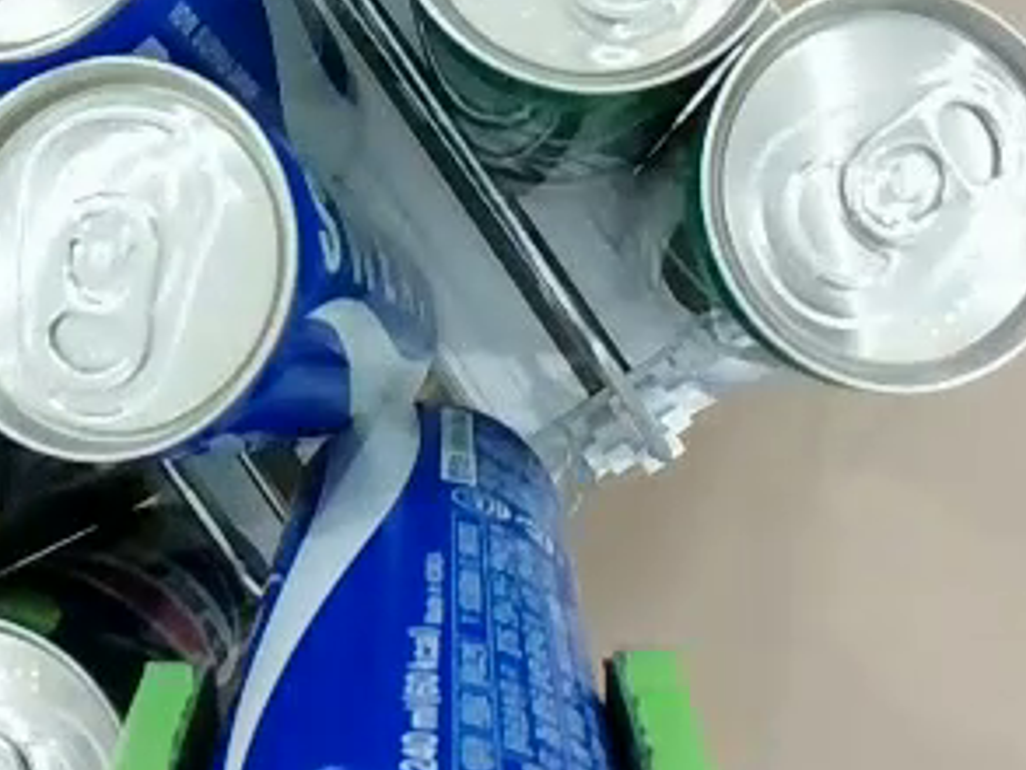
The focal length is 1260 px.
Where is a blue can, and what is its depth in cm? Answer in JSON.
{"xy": [141, 278], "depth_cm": 15.7}
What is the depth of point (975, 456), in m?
0.287
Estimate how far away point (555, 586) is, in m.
0.159
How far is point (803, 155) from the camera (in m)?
0.150
